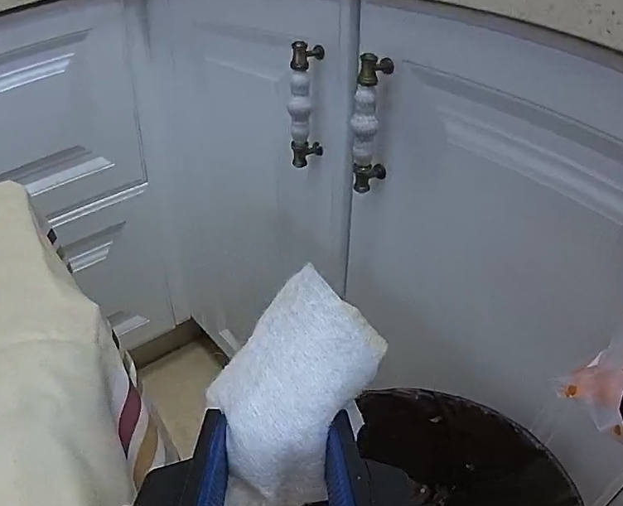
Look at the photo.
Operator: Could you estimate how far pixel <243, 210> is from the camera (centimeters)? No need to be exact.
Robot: 63 cm
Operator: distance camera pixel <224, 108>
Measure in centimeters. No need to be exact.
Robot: 58 cm
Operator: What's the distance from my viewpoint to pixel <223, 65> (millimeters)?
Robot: 543 mm
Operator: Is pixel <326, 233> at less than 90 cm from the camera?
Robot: Yes
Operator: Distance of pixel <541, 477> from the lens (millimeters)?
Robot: 340 mm
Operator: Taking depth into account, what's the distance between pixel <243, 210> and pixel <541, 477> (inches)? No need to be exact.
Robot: 18 in
